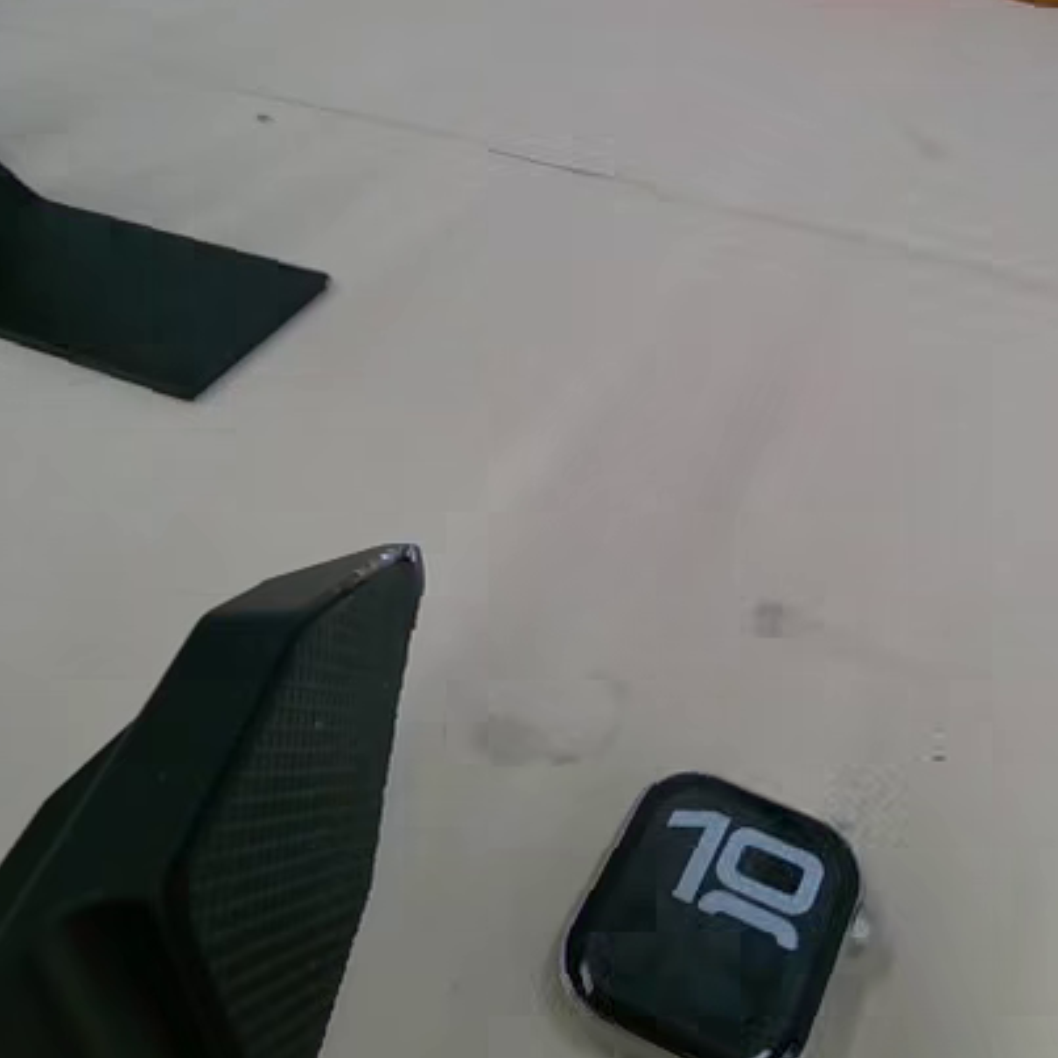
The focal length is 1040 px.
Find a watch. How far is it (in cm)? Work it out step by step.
Pixel: (712, 928)
Opposite edges: (598, 880), (826, 986)
Apparent span = √((826 − 598)² + (986 − 880)²) = 251 px
Real span ≈ 3.2 cm
Depth = focal length × real span ÷ apparent span = 1040 × 3.2 ÷ 251 = 13.3 cm
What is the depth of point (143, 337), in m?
0.236
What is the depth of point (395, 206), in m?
0.294
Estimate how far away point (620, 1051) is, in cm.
12.7
